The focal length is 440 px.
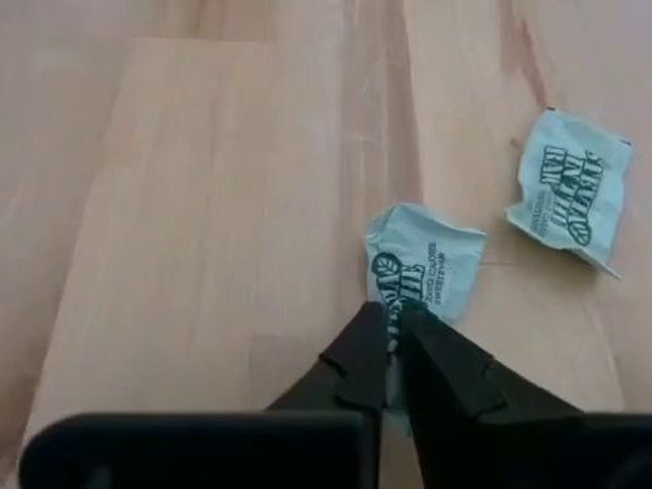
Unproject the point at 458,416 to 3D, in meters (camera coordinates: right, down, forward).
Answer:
(0.019, 0.025, 0.063)

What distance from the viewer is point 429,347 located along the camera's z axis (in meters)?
0.080

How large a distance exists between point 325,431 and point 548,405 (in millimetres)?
40

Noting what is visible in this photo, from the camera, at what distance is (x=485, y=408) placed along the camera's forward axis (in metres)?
0.058

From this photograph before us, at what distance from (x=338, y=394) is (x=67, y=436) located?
0.117 ft

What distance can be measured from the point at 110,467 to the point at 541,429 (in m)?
0.039

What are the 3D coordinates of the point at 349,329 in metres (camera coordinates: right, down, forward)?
(0.005, 0.017, 0.087)

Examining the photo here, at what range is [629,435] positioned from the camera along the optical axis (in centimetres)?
3.3

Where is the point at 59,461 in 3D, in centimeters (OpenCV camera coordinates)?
(-2.2, 1.8, 3.6)

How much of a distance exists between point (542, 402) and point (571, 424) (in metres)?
0.026

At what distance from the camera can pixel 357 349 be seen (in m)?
0.077

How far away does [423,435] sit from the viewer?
0.081 m

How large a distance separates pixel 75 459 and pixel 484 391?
5.1 cm

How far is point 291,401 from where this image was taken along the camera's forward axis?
0.202 feet

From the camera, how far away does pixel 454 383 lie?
0.219 feet

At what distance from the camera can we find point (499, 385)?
0.211 feet

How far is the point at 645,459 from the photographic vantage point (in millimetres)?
34
